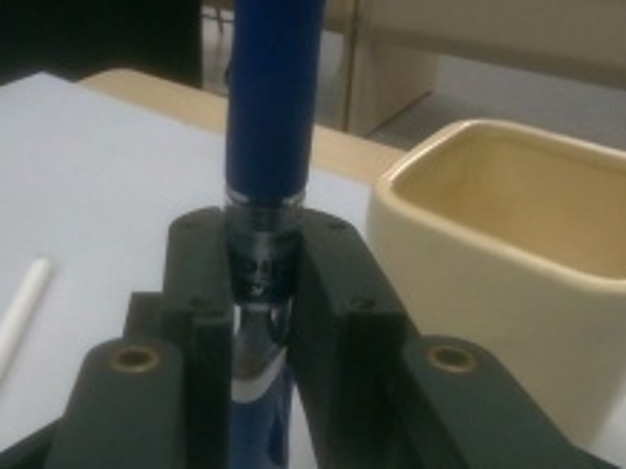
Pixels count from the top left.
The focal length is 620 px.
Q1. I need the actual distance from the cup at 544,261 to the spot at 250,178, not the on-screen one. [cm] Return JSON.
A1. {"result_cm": 11.4}

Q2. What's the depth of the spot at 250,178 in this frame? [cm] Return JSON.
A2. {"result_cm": 8.4}

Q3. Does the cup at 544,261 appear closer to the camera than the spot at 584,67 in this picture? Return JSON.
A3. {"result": true}

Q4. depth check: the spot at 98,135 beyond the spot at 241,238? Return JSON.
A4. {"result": true}

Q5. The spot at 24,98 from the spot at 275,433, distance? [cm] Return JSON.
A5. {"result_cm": 51.1}

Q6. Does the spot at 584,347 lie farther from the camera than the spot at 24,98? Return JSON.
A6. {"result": false}

